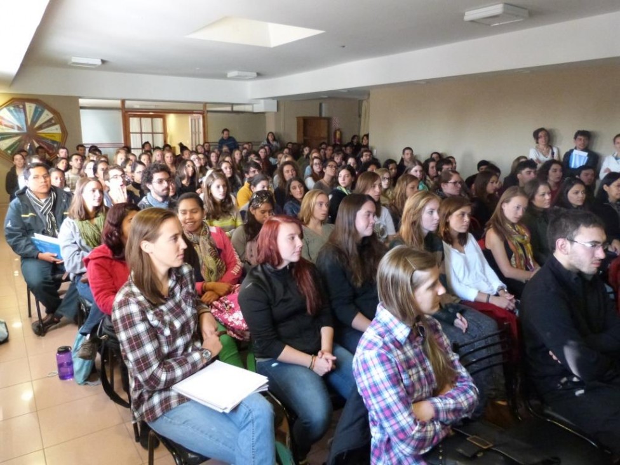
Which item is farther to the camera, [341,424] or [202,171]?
[202,171]

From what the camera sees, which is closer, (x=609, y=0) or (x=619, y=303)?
(x=619, y=303)

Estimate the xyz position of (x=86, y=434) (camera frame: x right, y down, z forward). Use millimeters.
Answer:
(-1188, 1077, 2391)

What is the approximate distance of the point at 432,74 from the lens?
7098 millimetres

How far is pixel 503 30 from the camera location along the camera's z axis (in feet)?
19.0

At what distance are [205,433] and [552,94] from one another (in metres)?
7.56

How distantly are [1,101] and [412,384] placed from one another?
10550 millimetres

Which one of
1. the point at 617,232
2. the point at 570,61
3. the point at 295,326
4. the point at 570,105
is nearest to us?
the point at 295,326

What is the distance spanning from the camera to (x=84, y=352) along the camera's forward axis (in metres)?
2.83

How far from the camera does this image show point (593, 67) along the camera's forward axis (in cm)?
657

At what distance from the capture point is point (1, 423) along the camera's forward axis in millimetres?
2477

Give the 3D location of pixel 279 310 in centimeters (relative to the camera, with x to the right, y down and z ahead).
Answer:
(-14, 36, 207)

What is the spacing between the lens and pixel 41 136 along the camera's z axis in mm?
9562

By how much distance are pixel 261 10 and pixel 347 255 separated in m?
3.64

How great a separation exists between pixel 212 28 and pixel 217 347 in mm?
5834

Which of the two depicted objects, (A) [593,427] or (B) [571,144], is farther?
(B) [571,144]

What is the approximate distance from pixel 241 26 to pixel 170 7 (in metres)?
2.07

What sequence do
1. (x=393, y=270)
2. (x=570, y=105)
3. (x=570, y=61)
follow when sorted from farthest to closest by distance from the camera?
(x=570, y=105), (x=570, y=61), (x=393, y=270)

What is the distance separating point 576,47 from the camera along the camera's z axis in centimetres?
540

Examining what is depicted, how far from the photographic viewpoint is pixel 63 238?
10.3 feet

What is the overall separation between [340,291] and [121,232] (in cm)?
118

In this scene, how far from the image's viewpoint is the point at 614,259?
310cm

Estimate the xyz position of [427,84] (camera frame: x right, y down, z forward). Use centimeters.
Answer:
(236, -297, 905)
